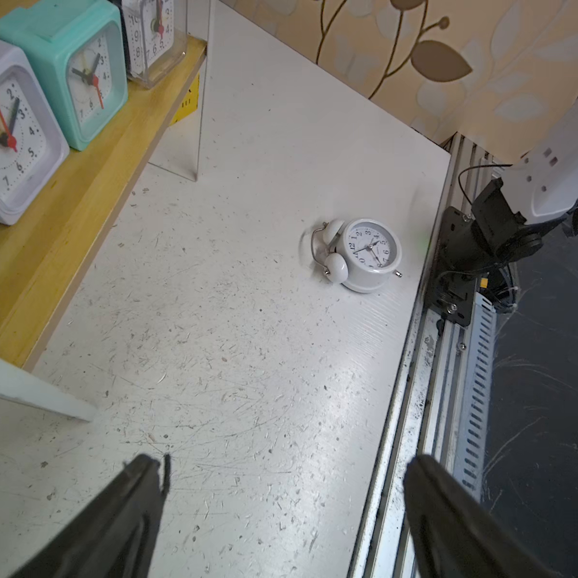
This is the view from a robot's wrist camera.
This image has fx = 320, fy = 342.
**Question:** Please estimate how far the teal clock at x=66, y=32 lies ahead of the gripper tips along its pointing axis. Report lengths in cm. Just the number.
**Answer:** 13.8

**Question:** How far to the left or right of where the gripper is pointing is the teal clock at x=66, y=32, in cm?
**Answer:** left by 11.1

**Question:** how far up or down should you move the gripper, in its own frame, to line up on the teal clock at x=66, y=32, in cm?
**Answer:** up by 12.3

